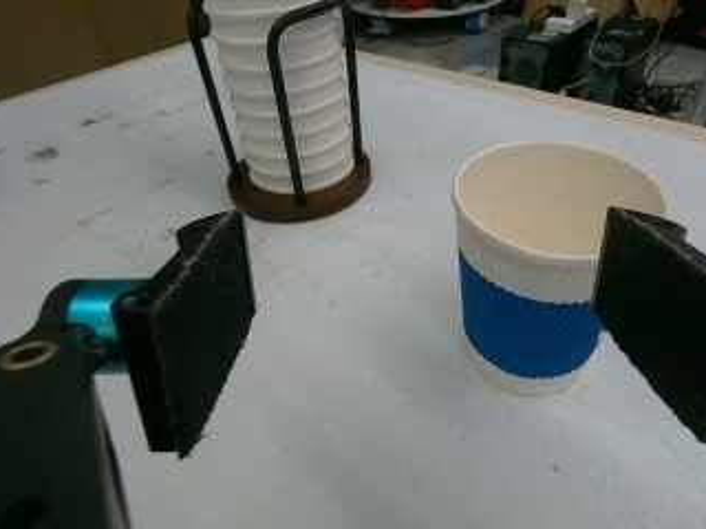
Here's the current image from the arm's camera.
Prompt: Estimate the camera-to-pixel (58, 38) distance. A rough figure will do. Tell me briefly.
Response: Along the camera's viewing axis, pixel (58, 38) is 68 in out.

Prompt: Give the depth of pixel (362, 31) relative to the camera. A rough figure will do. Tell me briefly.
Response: From the viewpoint of this photo, pixel (362, 31) is 112 in away.

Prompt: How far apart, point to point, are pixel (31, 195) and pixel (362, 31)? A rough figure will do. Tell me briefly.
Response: From pixel (31, 195) to pixel (362, 31) it is 111 in.

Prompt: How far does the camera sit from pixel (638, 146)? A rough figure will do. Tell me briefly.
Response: The camera sees pixel (638, 146) at a depth of 14 in.

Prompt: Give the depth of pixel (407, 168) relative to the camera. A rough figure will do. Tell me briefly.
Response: The depth of pixel (407, 168) is 15 in.

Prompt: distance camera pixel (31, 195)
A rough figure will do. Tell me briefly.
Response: The z-distance from the camera to pixel (31, 195) is 16 in.

